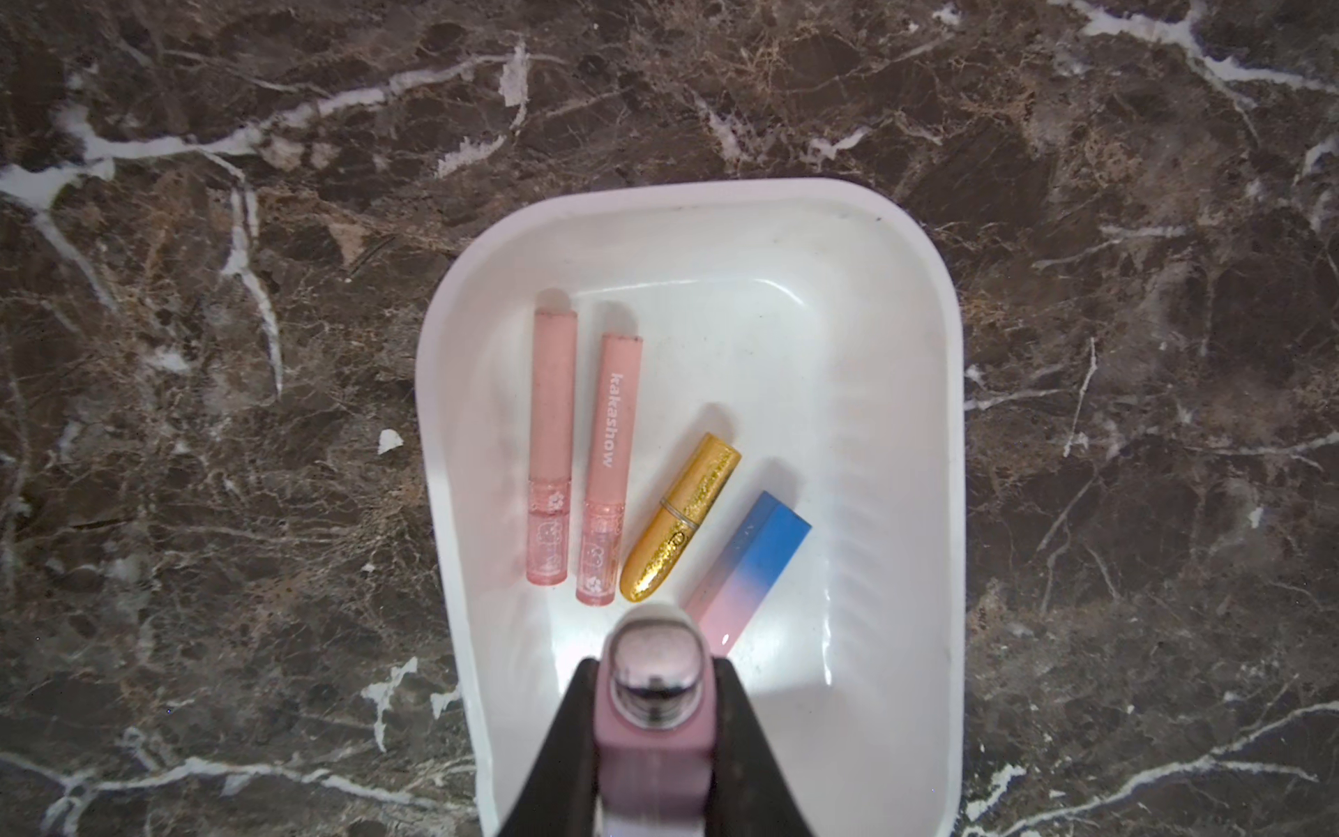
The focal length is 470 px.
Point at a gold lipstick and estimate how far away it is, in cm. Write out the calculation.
Pixel: (685, 503)
Edges: (626, 597), (724, 442)
Apparent span = √((724 - 626)² + (597 - 442)²) = 183 px
Actual span ≈ 7.3 cm
Distance = focal length · actual span / apparent span = 470 · 7.3 / 183 = 18.7 cm
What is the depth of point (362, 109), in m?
0.176
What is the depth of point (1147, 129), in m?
0.218
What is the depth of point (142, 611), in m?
0.188
